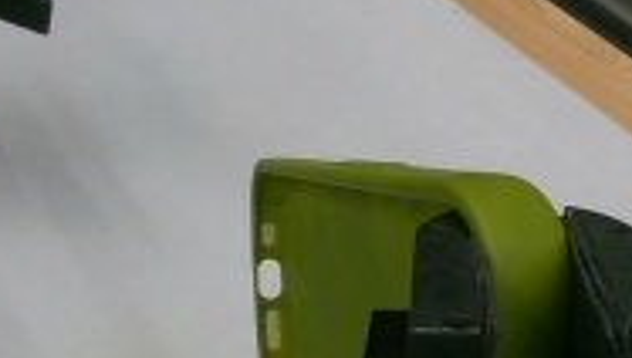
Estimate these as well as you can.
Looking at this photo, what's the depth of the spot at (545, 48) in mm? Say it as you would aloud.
five hundred ninety-five millimetres
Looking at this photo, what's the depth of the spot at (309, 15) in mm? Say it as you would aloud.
six hundred one millimetres
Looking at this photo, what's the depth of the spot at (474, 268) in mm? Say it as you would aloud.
eighty-eight millimetres
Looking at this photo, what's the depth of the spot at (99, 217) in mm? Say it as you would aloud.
four hundred fifty-eight millimetres
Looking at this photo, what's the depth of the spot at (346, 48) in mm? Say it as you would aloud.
five hundred seventy millimetres
